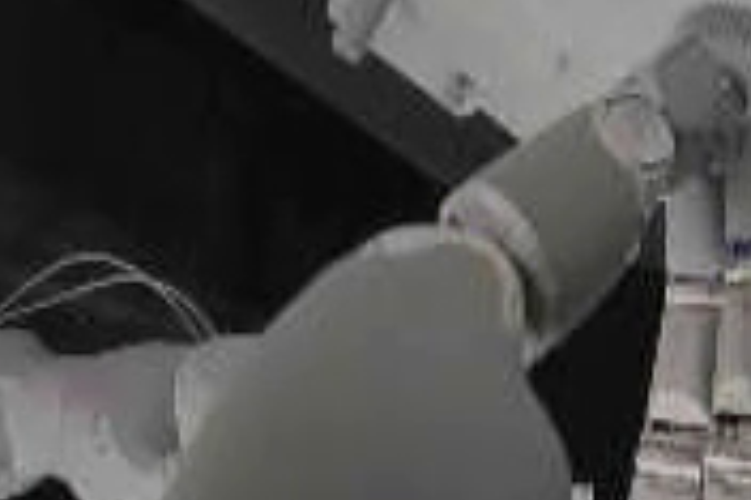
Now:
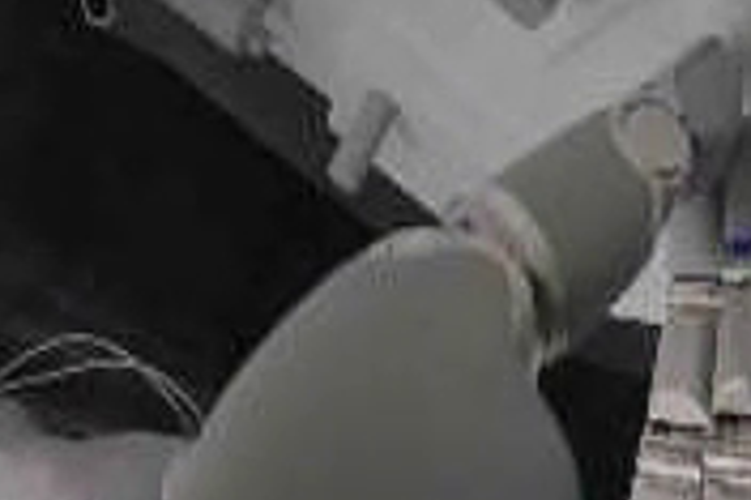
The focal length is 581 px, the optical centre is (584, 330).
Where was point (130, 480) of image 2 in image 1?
[141, 388]
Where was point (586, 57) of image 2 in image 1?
out of view
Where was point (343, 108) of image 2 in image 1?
out of view
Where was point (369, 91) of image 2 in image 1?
out of view
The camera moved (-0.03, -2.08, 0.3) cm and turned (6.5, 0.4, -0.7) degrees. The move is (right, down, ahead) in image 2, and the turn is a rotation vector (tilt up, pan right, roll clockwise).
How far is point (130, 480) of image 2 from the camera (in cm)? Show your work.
In image 1: (141, 388)
Lens distortion: too large to triangulate
Estimated depth ~ 31.8 cm
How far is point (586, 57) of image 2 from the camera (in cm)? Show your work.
In image 1: out of view, so can't triangulate
Estimated depth ~ 16.1 cm
